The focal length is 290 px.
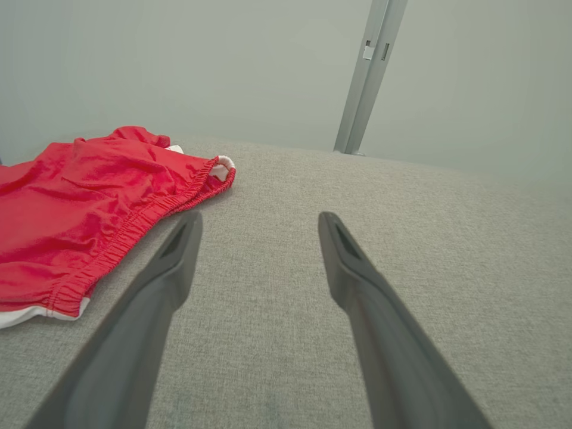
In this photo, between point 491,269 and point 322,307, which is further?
point 491,269

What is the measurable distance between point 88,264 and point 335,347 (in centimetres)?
17.6

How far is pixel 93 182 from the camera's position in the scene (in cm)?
24.8

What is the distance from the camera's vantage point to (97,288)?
190mm

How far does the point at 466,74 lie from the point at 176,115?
690mm

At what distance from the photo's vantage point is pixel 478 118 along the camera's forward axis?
758 millimetres

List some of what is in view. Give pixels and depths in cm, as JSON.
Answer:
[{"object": "waistband", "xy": [131, 238], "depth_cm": 20.8}]

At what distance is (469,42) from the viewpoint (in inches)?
25.69

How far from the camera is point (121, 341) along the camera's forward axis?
0.188 ft

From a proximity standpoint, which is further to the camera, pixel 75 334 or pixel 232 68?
pixel 232 68

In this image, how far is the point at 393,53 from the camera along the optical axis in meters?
0.660

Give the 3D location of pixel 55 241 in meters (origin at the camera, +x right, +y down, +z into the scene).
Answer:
(-0.166, 0.020, 0.190)

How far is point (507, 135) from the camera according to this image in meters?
0.786

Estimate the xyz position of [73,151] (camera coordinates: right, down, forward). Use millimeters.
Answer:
(-214, -63, 265)

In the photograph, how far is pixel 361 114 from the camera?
73.9 centimetres

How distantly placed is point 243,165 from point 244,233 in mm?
132

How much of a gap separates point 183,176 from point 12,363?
0.192 m

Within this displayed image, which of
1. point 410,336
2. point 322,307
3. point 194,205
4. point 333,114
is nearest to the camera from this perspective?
point 410,336
